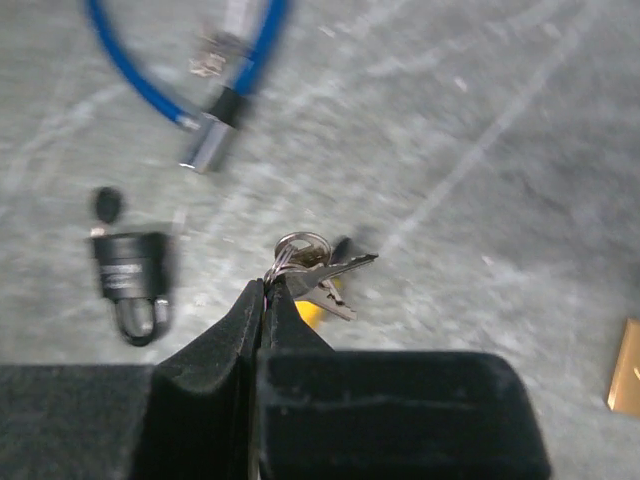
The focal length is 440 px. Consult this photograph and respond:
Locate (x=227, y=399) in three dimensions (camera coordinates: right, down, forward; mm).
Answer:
(-10, 17, 46)

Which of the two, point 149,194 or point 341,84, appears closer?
point 341,84

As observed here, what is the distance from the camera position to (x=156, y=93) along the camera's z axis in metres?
0.307

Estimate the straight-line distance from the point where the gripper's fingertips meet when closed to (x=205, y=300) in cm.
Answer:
18.9

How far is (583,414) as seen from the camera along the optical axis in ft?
0.873

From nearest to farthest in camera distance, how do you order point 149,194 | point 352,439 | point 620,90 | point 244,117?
point 352,439 → point 620,90 → point 244,117 → point 149,194

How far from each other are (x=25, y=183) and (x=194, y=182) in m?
0.169

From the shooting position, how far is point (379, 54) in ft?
0.923

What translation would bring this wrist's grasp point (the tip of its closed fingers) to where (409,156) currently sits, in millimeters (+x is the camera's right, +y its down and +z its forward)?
(74, -71, 132)

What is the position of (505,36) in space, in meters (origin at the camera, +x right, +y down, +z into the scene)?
(0.109, -0.121, 0.264)

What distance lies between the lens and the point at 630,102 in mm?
251

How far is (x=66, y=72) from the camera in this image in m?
0.341

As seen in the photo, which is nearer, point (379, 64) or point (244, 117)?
point (379, 64)

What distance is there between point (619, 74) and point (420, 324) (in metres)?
0.181

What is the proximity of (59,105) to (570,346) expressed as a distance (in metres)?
0.413

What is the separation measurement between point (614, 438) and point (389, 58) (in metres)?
0.264

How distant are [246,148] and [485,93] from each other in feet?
0.520

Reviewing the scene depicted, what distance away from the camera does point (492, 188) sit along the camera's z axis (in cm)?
27.0

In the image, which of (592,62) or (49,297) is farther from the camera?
(49,297)

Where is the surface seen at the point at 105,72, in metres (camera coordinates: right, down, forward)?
(-0.172, -0.134, 0.332)

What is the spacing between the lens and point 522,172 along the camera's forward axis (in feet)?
0.872

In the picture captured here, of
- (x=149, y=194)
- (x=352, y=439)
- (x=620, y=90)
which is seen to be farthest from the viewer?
(x=149, y=194)

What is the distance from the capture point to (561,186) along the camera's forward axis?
0.262 metres

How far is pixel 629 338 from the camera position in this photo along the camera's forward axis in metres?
0.247

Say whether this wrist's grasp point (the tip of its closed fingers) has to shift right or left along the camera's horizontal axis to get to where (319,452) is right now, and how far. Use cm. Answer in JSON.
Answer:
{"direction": "right", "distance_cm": 1.7}

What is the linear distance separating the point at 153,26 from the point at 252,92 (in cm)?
10.0

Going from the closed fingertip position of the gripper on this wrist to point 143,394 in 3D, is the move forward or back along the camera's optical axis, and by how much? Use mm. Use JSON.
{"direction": "back", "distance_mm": 117}
